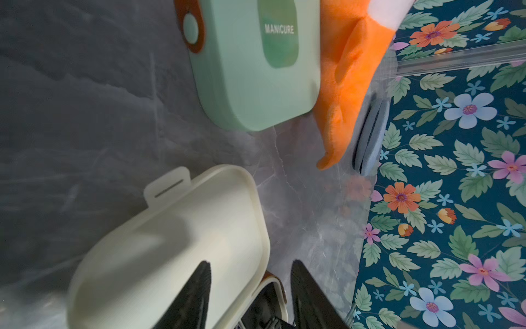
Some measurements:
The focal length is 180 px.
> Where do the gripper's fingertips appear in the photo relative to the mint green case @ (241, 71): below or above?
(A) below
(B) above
A
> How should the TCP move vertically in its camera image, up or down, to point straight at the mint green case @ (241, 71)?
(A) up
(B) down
A
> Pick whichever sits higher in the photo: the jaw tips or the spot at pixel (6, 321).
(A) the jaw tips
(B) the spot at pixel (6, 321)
A
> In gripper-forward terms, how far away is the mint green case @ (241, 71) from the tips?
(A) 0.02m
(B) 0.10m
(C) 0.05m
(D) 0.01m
C
